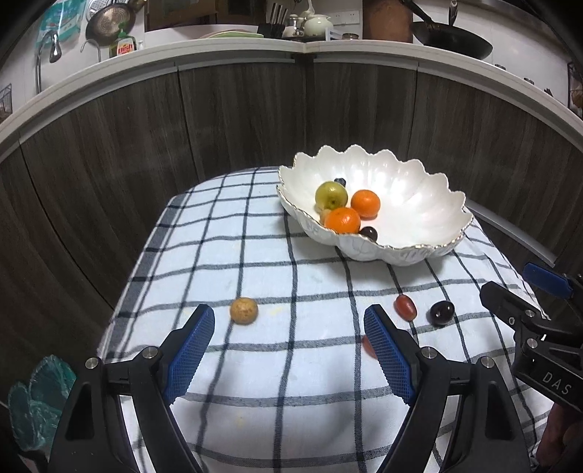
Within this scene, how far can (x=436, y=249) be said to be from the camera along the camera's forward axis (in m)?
0.202

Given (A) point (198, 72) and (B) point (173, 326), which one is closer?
(B) point (173, 326)

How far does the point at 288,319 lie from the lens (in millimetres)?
211

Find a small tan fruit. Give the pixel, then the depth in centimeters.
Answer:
(244, 310), 19.8 centimeters

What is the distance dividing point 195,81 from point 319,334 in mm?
577

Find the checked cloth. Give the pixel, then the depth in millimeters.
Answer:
[277, 261], 275 millimeters

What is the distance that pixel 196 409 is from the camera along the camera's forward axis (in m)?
0.135

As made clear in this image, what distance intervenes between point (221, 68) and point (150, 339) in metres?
0.600

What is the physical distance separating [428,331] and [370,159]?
326 millimetres

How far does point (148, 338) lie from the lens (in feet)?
0.603

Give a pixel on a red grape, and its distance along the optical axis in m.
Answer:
(405,308), 0.201 m

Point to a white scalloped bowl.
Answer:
[421,209]

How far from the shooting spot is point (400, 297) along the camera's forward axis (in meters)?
0.210

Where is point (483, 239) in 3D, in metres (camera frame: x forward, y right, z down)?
(0.282, 0.326, 0.000)

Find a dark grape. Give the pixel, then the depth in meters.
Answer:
(442, 313), 0.181 meters

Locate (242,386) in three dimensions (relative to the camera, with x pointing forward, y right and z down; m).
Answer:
(0.157, -0.041, 0.125)

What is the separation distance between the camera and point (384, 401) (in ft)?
0.456

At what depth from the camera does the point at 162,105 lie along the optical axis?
39.1 cm

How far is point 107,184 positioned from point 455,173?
0.867m

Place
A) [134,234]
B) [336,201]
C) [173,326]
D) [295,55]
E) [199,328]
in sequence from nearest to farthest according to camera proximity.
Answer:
[199,328], [173,326], [336,201], [134,234], [295,55]

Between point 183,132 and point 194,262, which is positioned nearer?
point 194,262

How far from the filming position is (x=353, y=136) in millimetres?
662
